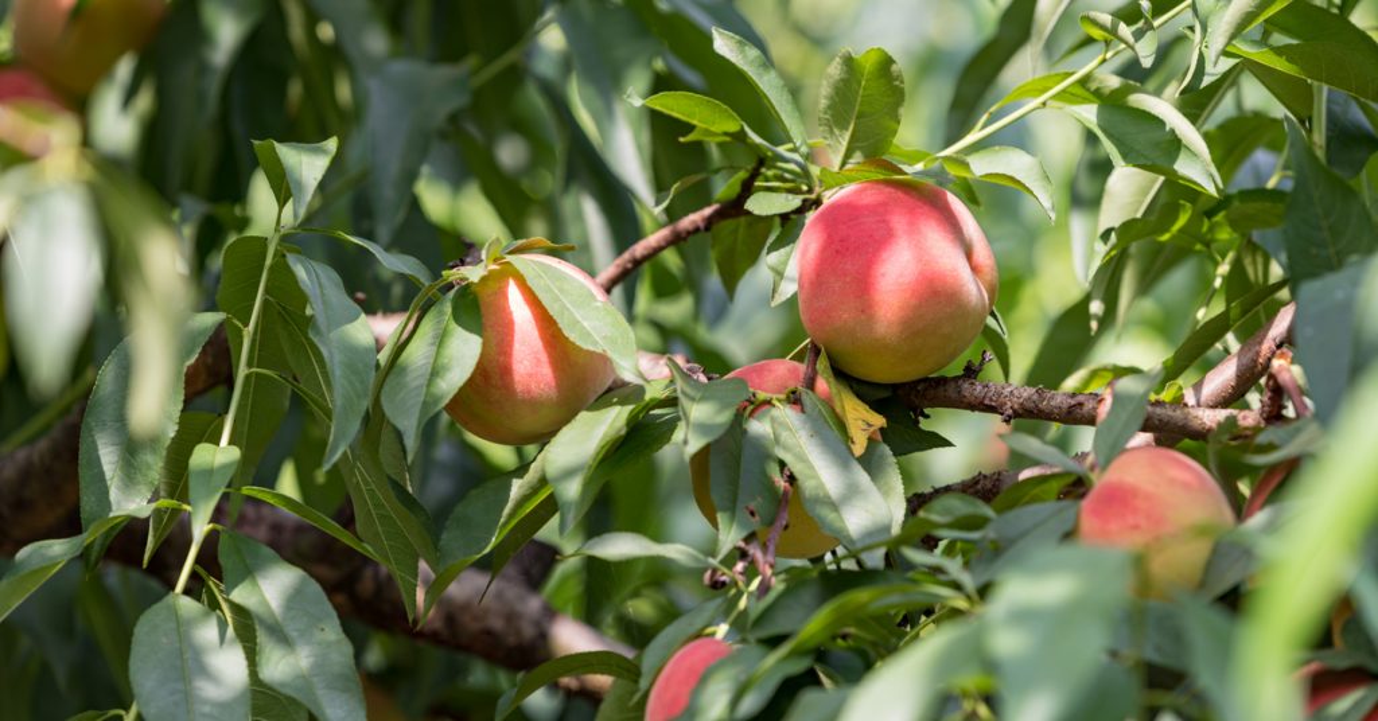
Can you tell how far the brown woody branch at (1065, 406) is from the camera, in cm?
87.7 cm
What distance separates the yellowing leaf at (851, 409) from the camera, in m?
0.894 m
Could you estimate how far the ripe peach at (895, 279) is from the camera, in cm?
88.9 cm
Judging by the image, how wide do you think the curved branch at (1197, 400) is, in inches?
0.5 in
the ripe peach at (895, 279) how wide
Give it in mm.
73 mm
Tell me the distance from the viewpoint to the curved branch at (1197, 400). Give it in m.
0.910 m
